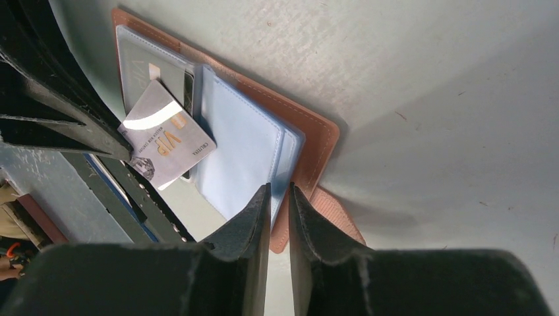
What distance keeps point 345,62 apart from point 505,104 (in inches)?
2.31

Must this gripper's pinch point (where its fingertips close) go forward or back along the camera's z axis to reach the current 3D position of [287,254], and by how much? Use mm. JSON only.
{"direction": "forward", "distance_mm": 56}

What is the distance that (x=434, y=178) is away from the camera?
0.121 metres

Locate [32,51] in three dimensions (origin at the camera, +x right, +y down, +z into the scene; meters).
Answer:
(-0.150, -0.064, 0.170)

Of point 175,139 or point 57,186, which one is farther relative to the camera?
point 57,186

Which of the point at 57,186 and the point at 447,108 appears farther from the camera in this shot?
the point at 57,186

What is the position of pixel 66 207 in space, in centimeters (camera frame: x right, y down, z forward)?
(-35.1, 8.0, 45.7)

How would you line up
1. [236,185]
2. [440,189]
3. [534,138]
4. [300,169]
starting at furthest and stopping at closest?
[236,185]
[300,169]
[440,189]
[534,138]

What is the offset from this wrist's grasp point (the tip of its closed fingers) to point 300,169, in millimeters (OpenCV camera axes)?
(12, -11, 3)

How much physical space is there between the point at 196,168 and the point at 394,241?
0.132m

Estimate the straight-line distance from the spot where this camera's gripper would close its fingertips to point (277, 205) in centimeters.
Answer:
1.1

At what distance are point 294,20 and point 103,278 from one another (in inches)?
4.64

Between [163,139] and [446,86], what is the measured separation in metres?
0.165

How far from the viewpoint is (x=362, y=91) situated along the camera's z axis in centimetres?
12.0

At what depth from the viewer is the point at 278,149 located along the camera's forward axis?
0.139m

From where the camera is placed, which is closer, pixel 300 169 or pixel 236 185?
pixel 300 169

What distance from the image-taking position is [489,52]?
0.092m

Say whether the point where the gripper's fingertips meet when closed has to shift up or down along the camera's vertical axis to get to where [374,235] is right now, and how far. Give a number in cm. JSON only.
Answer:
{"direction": "down", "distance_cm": 2.5}

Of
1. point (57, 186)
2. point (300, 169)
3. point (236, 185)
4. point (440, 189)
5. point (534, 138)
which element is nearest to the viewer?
point (534, 138)

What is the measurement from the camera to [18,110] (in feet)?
0.601

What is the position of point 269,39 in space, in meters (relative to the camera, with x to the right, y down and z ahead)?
(-0.006, -0.055, 0.131)

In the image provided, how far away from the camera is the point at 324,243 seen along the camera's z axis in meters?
0.075

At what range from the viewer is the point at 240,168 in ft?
0.546

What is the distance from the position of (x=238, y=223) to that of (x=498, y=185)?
0.101 metres

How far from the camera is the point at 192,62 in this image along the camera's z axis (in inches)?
6.04

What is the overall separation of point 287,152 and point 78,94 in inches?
5.94

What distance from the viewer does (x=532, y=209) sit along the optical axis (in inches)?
4.22
